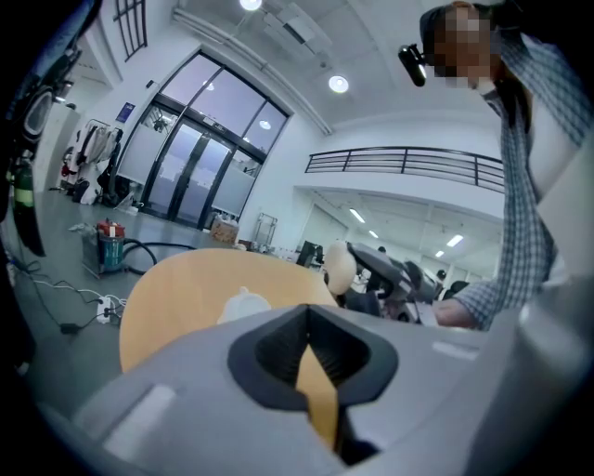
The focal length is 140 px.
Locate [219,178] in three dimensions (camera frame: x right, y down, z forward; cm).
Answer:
(-191.5, -136.3, 295.6)

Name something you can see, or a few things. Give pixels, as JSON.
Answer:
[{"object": "dish", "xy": [243, 303]}, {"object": "soap", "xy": [339, 269]}]

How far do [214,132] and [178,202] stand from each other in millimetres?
1804

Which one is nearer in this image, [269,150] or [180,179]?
[180,179]

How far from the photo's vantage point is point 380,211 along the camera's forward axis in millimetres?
3661

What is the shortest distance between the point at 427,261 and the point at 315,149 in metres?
6.061

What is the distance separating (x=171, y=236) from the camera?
183.6 centimetres

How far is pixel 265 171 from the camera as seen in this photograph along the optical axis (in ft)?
11.085

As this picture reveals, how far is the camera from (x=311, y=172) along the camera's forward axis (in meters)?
3.803

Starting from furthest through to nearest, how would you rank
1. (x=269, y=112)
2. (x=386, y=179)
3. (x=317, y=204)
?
1. (x=317, y=204)
2. (x=269, y=112)
3. (x=386, y=179)

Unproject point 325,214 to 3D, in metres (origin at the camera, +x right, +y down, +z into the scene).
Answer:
(0.976, -0.823, 5.235)

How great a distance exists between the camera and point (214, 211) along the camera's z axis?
3.104 metres

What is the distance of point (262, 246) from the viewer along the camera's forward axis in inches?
137.20

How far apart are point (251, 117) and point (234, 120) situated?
463 mm

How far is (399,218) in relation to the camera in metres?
3.402

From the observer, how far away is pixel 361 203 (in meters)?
3.683

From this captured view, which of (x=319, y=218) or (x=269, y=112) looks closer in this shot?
(x=269, y=112)

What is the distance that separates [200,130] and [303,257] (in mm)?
4641
